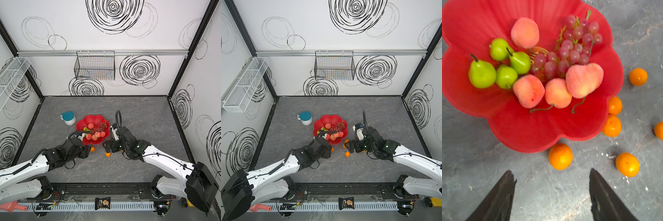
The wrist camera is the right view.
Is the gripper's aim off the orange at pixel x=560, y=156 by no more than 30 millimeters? no
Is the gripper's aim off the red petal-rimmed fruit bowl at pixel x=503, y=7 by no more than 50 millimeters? no
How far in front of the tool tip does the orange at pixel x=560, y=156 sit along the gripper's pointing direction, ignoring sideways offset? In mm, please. 72
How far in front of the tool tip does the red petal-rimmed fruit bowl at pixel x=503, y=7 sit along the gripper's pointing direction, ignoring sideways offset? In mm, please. 200
